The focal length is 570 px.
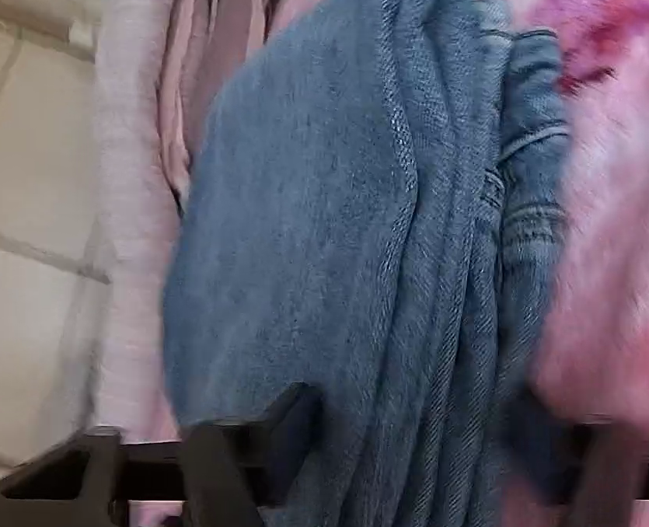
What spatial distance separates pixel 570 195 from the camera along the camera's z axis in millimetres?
168

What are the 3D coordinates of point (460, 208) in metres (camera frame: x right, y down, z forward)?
(0.037, -0.015, 0.155)

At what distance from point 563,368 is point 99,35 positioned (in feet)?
3.206

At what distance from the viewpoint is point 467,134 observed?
159 millimetres

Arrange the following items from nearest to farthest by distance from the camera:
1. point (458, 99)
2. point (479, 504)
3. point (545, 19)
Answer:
point (479, 504)
point (458, 99)
point (545, 19)

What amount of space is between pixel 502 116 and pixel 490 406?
9.0 cm

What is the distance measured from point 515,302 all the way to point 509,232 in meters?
0.021

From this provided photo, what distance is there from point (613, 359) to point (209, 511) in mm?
113

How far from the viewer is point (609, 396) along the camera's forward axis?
135 mm

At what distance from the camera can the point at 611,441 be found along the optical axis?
8.1 centimetres

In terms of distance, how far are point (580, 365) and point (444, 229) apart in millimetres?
54

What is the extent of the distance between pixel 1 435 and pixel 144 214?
181.1cm

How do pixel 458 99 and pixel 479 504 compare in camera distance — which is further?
pixel 458 99

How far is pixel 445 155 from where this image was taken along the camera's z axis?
15.5 cm

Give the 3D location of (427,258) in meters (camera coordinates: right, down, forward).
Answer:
(0.026, -0.001, 0.148)

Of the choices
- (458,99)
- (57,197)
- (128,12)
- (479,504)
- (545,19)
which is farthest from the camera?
(57,197)

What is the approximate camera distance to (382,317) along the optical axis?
5.54 inches

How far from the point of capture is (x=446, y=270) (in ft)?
0.482

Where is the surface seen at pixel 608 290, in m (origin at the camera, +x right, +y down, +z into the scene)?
(0.078, 0.008, 0.148)

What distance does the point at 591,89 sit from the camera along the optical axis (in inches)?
6.65

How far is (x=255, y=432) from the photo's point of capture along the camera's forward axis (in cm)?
10.1

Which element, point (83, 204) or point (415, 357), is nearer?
point (415, 357)
